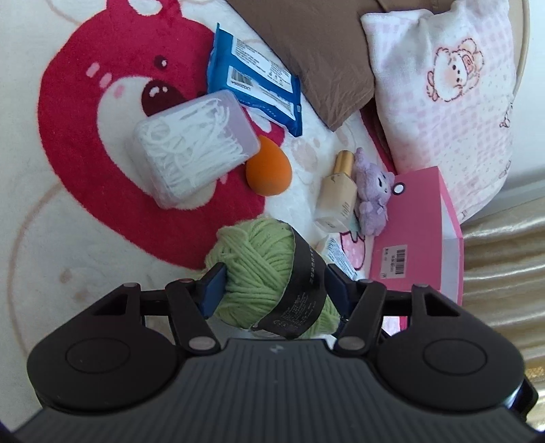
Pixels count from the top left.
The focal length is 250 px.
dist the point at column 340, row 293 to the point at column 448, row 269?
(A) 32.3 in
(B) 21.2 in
(B) 21.2 in

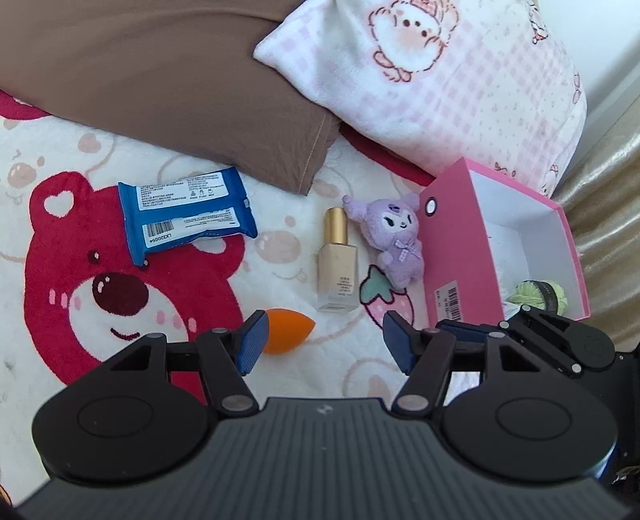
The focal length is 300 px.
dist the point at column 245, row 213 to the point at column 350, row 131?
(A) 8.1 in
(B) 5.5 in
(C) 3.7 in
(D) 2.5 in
(A) 8.1 in

